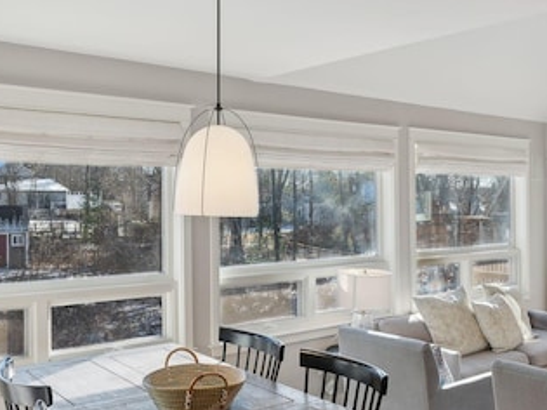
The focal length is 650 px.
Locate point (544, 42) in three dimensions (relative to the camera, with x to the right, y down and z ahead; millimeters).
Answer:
(2218, -1328, 5266)

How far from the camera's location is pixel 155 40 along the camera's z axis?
348 centimetres

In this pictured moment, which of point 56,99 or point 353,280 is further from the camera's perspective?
point 353,280

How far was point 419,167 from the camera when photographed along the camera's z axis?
545 centimetres

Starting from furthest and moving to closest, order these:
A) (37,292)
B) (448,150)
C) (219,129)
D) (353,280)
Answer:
(448,150) → (353,280) → (37,292) → (219,129)

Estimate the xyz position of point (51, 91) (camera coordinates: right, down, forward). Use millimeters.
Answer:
(-1251, -641, 3660)

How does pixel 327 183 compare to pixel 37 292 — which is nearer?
pixel 37 292

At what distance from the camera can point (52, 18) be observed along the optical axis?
121 inches

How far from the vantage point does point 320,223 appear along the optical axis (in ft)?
16.5

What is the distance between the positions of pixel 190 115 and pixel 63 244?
1129 millimetres

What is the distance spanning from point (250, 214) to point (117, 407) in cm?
85

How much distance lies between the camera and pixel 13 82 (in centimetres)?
356

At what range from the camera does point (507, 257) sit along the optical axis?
6351 mm

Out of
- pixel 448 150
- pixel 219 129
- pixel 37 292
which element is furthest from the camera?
pixel 448 150

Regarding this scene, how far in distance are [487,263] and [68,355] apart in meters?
4.05

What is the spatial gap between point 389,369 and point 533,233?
11.9 feet

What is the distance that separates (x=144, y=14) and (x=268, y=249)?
2.17 metres

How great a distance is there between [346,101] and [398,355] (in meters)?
2.21

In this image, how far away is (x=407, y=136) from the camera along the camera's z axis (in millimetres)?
5393

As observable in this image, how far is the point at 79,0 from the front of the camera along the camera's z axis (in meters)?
2.80

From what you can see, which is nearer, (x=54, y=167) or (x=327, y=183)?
(x=54, y=167)

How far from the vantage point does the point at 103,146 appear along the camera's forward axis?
152 inches

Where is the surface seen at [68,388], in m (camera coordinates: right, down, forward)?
(-0.81, 0.72, 2.56)
